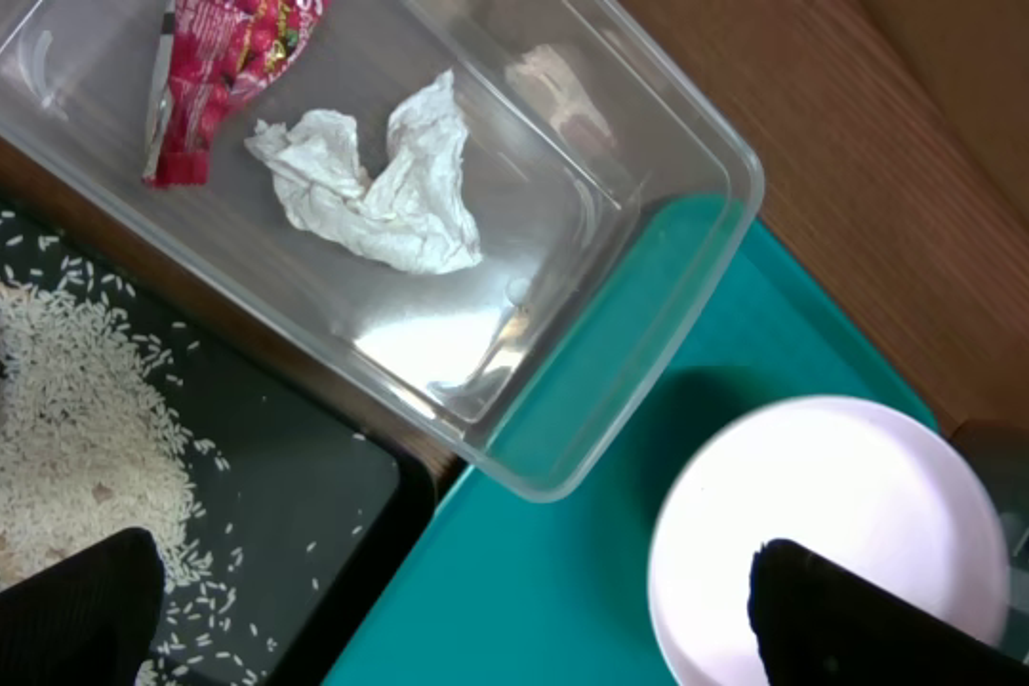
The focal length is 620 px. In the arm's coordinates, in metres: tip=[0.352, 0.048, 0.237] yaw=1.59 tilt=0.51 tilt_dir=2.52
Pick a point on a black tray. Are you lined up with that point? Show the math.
Black tray: at (315, 484)
Going straight down, the gripper lands at: (313, 383)
Error right in the image ≈ 0.001 m
Error up in the image ≈ -0.054 m
Image right, in the arm's axes = (cos(yaw), sin(yaw)) = (cos(1.59), sin(1.59)) = (-0.019, 1.000)
Image up, in the arm's axes = (-sin(yaw), cos(yaw)) = (-1.000, -0.019)
Move = error right · image right + error up · image up = 0.001 · (-0.019, 1.000) + (-0.054) · (-1.000, -0.019) = (0.054, 0.002) m
New position = tip + move = (0.352, 0.048) + (0.054, 0.002) = (0.406, 0.050) m
Length of the move = √(0.054² + 0.002²) = 0.054 m
Lined up (within 0.02 m)? 0.054 ≥ 0.02, so no
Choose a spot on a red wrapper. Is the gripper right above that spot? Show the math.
Red wrapper: at (239, 39)
Going straight down, the gripper lands at: (313, 383)
Error right in the image ≈ -0.035 m
Error up in the image ≈ 0.161 m
Image right, in the arm's axes = (cos(yaw), sin(yaw)) = (cos(1.59), sin(1.59)) = (-0.019, 1.000)
Image up, in the arm's axes = (-sin(yaw), cos(yaw)) = (-1.000, -0.019)
Move = error right · image right + error up · image up = -0.035 · (-0.019, 1.000) + 0.161 · (-1.000, -0.019) = (-0.160, -0.038) m
New position = tip + move = (0.352, 0.048) + (-0.160, -0.038) = (0.192, 0.010) m
Length of the move = √((-0.160)² + (-0.038)²) = 0.164 m
Lined up (within 0.02 m)? 0.164 ≥ 0.02, so no
